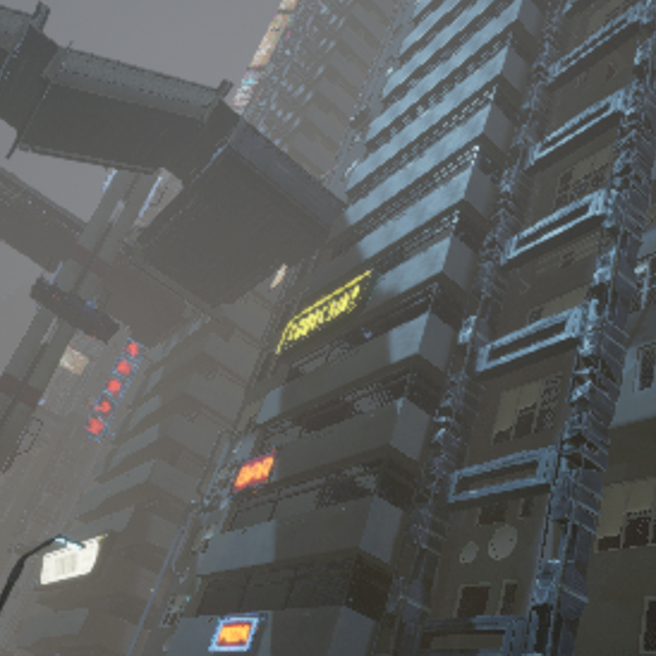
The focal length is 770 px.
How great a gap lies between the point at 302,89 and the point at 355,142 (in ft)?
78.0

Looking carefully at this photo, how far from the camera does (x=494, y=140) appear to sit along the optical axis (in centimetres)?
2693

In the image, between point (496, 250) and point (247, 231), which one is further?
point (247, 231)

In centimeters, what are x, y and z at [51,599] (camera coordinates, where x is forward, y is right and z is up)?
(4550, -1698, -1672)

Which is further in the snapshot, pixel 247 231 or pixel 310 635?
pixel 247 231

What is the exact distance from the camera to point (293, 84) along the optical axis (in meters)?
70.3

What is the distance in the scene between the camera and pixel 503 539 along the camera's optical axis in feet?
61.1

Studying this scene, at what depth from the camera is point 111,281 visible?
50.2 metres

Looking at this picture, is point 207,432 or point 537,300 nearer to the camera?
point 537,300

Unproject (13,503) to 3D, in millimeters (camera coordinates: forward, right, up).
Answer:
(79401, -32762, -18609)

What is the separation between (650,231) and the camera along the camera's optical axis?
2152 cm

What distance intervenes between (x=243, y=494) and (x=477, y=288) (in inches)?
406

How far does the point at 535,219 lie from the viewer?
26.9 metres

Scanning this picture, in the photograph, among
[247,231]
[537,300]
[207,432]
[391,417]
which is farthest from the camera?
[207,432]

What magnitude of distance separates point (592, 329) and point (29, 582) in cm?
5840

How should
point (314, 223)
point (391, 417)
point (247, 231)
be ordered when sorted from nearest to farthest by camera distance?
point (391, 417)
point (314, 223)
point (247, 231)

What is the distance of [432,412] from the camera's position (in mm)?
21897

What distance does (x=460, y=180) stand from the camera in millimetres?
25878

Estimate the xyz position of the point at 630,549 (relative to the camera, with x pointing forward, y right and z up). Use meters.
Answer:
(17.29, 7.23, -5.26)

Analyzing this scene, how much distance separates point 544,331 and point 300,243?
18.9m

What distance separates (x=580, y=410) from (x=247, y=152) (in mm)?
20886

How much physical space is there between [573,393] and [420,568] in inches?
219

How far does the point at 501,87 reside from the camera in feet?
94.5
